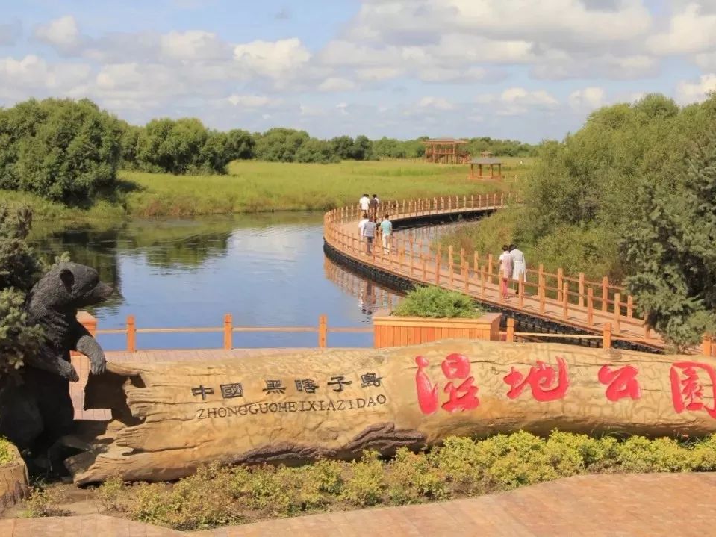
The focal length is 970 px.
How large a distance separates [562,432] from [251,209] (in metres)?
55.4

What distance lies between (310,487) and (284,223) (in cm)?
4897

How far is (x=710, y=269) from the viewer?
450 inches

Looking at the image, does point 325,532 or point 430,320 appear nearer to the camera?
point 325,532

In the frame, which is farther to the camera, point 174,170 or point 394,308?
point 174,170

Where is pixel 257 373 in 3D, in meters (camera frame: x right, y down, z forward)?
(-1.04, 1.09, 10.02)

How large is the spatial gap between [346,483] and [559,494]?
206cm

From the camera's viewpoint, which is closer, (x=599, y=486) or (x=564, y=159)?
(x=599, y=486)

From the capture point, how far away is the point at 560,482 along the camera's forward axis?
976cm

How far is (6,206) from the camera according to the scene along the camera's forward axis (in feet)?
32.1

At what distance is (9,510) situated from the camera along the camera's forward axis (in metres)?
8.42

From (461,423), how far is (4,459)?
455cm

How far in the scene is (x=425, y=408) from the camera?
10.2 meters

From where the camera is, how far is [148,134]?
79.8m

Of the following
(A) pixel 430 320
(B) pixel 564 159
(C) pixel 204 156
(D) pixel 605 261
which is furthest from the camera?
(C) pixel 204 156

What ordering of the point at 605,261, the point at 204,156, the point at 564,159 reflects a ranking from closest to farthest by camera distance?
the point at 605,261, the point at 564,159, the point at 204,156

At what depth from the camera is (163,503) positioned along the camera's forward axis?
8721 mm

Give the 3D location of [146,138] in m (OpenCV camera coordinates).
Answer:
(-17.24, -10.60, 78.94)

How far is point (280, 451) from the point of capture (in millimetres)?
9763

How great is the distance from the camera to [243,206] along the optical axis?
64.8 m

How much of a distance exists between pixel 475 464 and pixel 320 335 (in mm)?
7103

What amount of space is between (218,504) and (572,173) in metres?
29.2

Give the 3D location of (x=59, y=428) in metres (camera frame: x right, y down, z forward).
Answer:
(-3.06, 1.63, 9.90)
